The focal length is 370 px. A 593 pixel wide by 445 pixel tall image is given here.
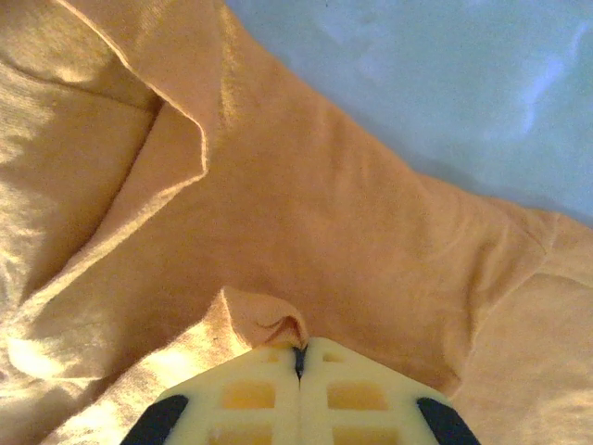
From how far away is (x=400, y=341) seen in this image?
0.146m

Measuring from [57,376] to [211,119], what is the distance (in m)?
0.093

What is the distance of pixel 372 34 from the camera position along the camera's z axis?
0.387 ft

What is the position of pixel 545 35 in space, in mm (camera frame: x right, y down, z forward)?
(85, -63, 123)

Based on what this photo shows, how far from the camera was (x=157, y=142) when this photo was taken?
101mm

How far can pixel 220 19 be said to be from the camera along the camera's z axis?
0.103 m

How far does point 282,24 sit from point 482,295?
118 mm

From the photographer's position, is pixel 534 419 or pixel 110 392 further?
pixel 534 419

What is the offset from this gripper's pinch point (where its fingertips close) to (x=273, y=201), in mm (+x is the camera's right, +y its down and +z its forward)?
(-9, -37, 29)

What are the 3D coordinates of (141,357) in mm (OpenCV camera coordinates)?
(-54, 47, 125)

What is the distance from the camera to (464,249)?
0.132 metres

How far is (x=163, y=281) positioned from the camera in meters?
0.123

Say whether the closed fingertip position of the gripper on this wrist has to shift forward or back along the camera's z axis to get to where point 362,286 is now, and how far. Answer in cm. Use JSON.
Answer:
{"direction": "forward", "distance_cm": 4.2}

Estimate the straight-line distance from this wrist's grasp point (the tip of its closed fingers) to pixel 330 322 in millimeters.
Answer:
46

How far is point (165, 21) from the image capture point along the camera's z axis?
3.36 inches

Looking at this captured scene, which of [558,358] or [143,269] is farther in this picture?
[558,358]

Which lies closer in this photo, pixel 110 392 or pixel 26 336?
pixel 26 336

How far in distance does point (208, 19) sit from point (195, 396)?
8.8 centimetres

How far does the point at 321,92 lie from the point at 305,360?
0.086 metres

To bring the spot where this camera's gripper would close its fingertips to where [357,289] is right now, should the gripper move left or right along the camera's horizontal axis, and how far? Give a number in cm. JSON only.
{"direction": "right", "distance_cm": 2.2}

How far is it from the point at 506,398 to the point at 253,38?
0.599 feet

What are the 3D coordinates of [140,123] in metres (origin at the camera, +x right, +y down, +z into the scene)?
(-0.044, -0.028, 0.103)

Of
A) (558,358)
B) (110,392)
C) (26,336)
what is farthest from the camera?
(558,358)

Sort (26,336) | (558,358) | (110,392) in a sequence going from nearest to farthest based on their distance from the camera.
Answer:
(26,336) → (110,392) → (558,358)

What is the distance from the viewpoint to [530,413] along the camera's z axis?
0.550 feet

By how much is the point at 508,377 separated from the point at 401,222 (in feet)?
0.313

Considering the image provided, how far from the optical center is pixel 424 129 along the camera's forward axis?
0.128m
